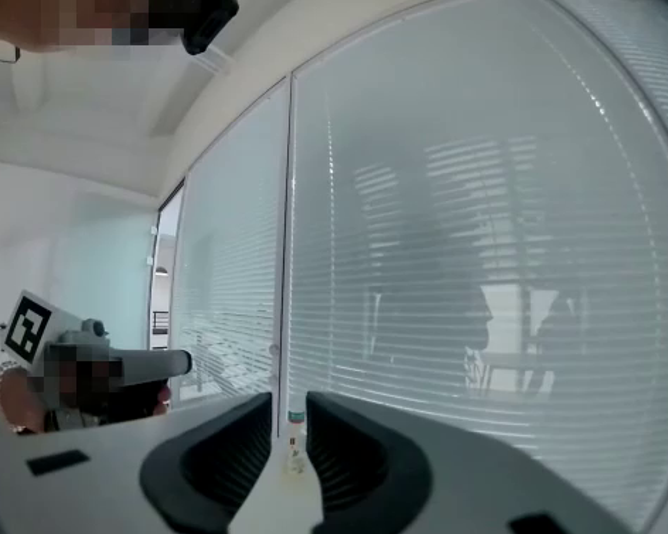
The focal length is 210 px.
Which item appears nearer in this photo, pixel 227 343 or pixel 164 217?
pixel 227 343

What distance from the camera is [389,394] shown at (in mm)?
457

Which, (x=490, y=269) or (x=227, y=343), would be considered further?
(x=227, y=343)

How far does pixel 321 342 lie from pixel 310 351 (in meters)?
0.05

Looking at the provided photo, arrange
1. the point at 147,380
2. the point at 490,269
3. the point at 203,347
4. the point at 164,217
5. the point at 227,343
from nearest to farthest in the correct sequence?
the point at 147,380 < the point at 490,269 < the point at 227,343 < the point at 203,347 < the point at 164,217

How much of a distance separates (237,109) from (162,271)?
181.3 cm

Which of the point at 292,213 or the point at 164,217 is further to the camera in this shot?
the point at 164,217

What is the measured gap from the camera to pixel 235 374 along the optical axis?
75.5 cm

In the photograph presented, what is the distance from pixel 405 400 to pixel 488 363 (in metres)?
0.20

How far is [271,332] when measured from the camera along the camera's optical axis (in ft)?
2.24

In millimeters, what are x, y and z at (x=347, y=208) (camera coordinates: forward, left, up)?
(608, -40, 165)

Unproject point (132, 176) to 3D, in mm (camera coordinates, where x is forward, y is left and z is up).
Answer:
(1831, 2354, 1177)

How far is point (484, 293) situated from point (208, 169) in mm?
1552

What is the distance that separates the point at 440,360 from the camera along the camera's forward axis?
0.42 metres

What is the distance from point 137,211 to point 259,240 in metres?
2.31

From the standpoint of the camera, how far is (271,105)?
941 millimetres

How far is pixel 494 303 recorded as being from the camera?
0.38m

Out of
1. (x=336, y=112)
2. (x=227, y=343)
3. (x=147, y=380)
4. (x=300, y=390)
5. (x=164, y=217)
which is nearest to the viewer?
(x=147, y=380)

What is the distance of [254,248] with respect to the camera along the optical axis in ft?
2.63

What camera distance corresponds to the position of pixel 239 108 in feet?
3.72

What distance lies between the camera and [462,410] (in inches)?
14.53

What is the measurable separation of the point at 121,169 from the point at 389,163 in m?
3.02

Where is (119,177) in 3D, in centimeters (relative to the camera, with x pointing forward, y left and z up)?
(171.1, 245.0, 114.5)
